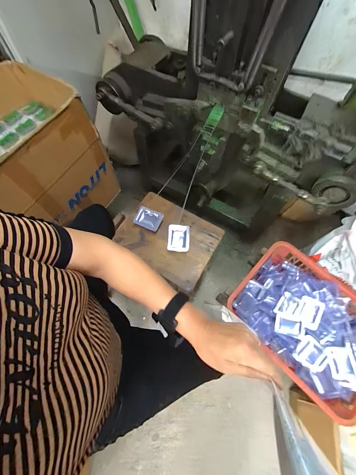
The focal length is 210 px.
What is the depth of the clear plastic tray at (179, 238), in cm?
68.2
